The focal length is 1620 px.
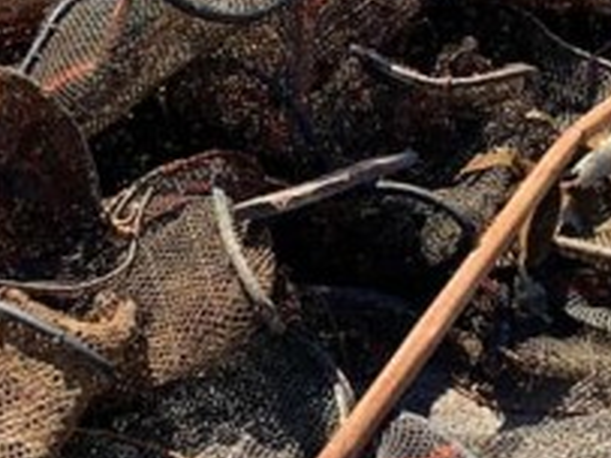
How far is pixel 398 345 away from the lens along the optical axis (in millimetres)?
3448

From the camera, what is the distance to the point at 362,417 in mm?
2991

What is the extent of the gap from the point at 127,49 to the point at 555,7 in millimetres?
1309

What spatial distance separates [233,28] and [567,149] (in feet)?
2.69

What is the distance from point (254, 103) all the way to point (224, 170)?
9.8 inches

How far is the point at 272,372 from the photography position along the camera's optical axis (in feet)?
10.4

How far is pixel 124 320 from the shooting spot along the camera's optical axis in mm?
2945

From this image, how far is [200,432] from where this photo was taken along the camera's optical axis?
3.05 meters

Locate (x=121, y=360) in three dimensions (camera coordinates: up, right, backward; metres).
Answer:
(-0.23, -0.32, -2.89)

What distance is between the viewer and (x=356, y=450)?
2.95 meters

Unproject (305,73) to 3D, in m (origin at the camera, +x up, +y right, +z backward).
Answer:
(0.35, 0.00, -3.65)

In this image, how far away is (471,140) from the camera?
3.82 metres

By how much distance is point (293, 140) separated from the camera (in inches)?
143

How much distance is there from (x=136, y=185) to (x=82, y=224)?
0.17 metres

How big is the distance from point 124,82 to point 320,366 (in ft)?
2.55

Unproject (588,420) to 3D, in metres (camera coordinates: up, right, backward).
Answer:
(-0.37, 0.55, -3.14)

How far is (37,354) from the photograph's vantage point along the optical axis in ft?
9.13

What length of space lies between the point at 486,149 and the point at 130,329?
1197 mm
